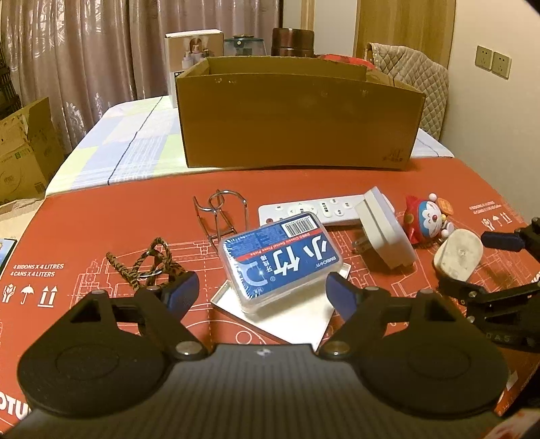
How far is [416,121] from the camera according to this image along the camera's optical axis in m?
0.29

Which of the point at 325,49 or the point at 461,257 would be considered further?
the point at 325,49

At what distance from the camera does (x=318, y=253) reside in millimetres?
182

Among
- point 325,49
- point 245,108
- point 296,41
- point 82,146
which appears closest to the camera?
point 245,108

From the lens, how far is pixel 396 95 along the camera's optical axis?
269mm

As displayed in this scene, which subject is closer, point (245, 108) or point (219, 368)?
point (219, 368)

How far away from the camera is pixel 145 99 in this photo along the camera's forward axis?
2.037ft

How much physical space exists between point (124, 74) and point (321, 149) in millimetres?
1423

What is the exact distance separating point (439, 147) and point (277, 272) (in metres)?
0.50

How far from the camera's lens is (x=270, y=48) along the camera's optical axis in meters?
1.28

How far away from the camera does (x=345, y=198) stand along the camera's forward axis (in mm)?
264

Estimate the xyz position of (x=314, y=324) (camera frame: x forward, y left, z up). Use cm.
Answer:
(17.2, -3.8, -8.2)

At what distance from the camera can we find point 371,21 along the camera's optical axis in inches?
22.67

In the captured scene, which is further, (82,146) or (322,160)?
(82,146)

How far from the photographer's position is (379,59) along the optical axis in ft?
2.02

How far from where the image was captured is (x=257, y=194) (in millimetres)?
299

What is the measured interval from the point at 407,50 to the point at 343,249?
0.82 m

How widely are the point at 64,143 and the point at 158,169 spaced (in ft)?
5.26

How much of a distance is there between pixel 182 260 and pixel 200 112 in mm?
177

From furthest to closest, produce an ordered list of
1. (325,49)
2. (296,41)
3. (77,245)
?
(325,49)
(296,41)
(77,245)

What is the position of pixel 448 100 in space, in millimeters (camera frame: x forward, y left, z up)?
(777, -793, 488)

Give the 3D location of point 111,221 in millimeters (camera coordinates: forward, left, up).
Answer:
(255, 176, -8)

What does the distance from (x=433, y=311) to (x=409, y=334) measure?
0.03 metres
